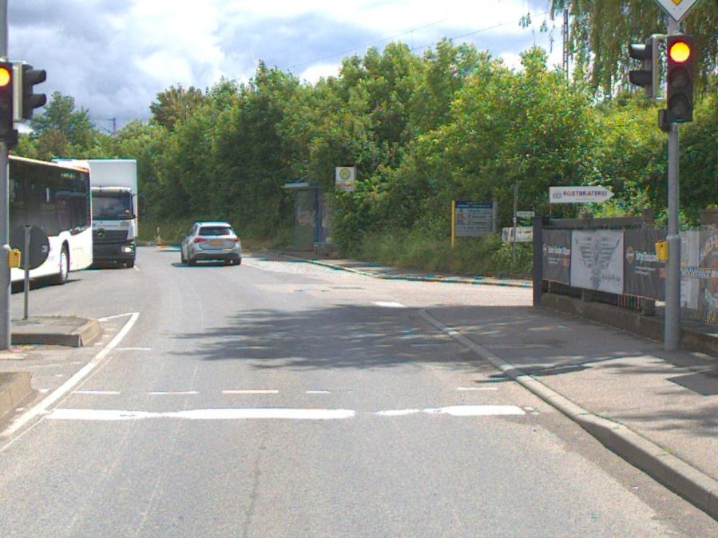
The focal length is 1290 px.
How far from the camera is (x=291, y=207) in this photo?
6659 cm

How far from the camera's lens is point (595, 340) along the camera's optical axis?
15269 millimetres

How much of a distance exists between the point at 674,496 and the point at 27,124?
972 centimetres

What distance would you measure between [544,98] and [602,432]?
31.5 m

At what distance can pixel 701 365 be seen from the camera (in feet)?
40.2

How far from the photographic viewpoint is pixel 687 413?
370 inches

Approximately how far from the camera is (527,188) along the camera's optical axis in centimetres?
4062

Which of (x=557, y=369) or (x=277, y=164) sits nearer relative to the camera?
(x=557, y=369)

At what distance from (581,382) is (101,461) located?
487cm

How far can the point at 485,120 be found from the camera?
42.4 metres

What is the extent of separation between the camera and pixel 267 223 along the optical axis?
69.1 meters

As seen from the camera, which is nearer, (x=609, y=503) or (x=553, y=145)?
(x=609, y=503)

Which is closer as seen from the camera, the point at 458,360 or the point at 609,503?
the point at 609,503

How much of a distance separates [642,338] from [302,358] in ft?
13.7

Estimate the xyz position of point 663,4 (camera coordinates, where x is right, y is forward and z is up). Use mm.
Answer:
(3195, 13499, 2651)

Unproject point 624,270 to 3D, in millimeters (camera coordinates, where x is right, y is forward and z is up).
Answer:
(3443, 16751, -20)

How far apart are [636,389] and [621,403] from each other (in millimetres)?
796

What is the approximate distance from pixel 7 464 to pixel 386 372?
555 cm

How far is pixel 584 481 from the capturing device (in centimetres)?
766

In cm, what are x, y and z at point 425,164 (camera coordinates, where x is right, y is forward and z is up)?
(241, 4688, 364)

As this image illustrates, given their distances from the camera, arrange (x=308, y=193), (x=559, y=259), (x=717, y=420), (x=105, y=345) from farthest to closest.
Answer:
(x=308, y=193), (x=559, y=259), (x=105, y=345), (x=717, y=420)

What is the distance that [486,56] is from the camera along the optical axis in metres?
40.1

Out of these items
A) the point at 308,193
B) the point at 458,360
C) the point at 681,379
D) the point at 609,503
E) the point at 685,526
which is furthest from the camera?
the point at 308,193
